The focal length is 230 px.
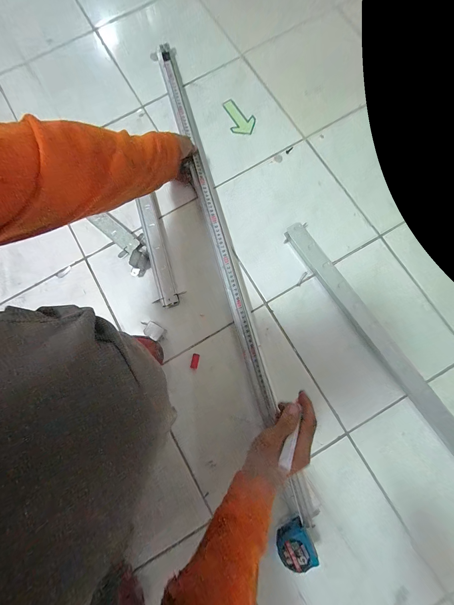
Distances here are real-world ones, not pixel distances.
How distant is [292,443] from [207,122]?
2.342ft

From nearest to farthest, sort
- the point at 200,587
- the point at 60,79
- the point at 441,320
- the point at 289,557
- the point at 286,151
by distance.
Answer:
the point at 200,587 < the point at 289,557 < the point at 441,320 < the point at 286,151 < the point at 60,79

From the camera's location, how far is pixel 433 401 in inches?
17.23

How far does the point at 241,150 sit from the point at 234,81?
0.565 feet

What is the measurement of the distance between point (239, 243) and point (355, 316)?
0.956ft

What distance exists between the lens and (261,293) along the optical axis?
50.3 centimetres

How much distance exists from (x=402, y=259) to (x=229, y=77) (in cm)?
61.1

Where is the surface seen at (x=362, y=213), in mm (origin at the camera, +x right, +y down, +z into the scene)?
(313, -206, 525)

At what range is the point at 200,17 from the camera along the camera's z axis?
2.398 ft

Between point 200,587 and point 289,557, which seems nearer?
point 200,587

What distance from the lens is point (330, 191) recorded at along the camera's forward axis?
522 mm

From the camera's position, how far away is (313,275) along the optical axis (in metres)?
0.50

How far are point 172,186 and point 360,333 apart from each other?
21.28 inches

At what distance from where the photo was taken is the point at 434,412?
1.458 feet

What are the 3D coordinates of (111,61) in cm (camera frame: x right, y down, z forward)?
(-42.1, -88.2, 83.5)

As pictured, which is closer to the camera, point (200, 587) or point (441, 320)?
point (200, 587)

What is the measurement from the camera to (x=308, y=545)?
0.38 metres

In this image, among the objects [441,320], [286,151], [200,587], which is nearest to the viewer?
[200,587]

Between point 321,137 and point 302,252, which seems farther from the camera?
point 321,137

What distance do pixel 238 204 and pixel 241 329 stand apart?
29.0cm

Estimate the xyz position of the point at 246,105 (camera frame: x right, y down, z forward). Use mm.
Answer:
(49, -493, 572)

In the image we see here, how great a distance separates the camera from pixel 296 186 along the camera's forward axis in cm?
52.9

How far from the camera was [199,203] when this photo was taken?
530mm
